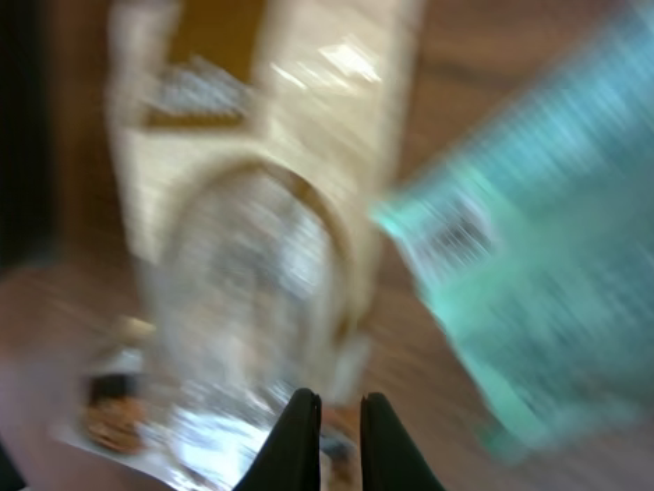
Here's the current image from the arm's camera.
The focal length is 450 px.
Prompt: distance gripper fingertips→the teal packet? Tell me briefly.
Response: Around 0.074 metres, I'd say.

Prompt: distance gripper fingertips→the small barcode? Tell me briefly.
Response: Around 0.063 metres, I'd say.

